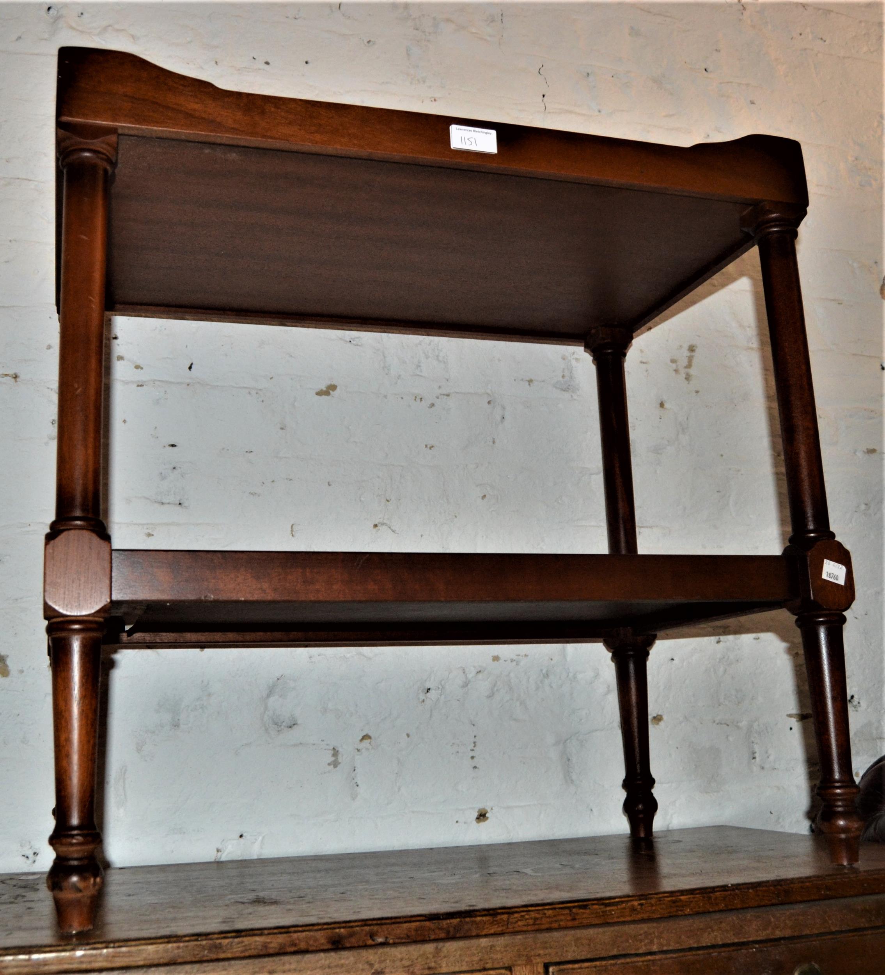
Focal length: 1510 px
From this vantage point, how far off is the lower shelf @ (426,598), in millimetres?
1060 mm

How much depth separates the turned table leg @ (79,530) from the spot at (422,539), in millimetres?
488 mm

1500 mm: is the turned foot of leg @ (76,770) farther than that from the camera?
no

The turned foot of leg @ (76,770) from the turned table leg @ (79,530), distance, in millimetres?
156 mm

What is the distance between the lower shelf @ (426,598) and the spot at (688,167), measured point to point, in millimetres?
398 mm

